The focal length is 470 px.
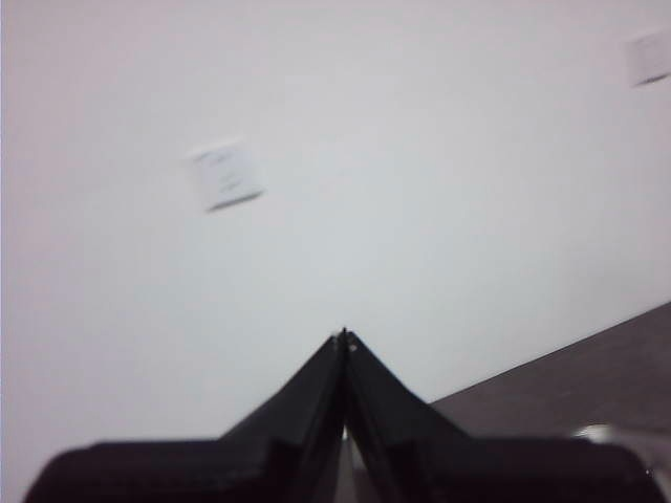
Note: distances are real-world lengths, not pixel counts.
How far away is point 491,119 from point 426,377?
0.496 m

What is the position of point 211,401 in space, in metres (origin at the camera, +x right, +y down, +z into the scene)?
(-0.229, 0.261, 0.829)

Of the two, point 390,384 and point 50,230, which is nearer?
point 390,384

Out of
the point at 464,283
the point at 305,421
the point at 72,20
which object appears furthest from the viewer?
the point at 464,283

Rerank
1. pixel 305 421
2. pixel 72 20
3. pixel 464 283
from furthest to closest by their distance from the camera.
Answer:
pixel 464 283 → pixel 72 20 → pixel 305 421

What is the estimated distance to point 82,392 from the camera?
2.577 ft

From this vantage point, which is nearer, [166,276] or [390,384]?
[390,384]

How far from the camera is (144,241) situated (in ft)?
2.549

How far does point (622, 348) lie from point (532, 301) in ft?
0.584

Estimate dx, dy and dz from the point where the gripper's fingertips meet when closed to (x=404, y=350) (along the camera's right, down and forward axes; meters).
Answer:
(0.115, 0.159, 0.761)

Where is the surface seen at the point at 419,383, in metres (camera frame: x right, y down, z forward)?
(0.147, 0.251, 0.910)

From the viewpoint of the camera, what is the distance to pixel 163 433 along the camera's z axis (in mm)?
815

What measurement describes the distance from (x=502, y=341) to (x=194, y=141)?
2.221 feet

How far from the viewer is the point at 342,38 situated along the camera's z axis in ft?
2.614

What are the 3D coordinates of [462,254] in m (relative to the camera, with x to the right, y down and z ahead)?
(0.225, 0.004, 0.895)

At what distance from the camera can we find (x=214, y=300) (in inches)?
31.92

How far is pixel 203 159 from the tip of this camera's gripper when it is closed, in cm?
71.0

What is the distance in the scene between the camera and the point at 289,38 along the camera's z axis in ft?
2.564

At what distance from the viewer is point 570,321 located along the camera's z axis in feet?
3.163

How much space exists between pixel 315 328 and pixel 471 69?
0.538 meters

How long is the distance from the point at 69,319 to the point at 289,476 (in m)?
0.827

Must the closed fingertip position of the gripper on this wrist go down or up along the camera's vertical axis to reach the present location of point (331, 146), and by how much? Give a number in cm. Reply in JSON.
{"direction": "up", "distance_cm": 20.9}

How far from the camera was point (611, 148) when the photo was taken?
936mm

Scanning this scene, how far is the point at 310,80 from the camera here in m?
0.796

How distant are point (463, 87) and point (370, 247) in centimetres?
33.0

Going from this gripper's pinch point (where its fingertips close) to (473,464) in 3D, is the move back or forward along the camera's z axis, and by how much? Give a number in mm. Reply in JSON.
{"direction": "back", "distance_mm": 79}

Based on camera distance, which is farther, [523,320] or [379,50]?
[523,320]
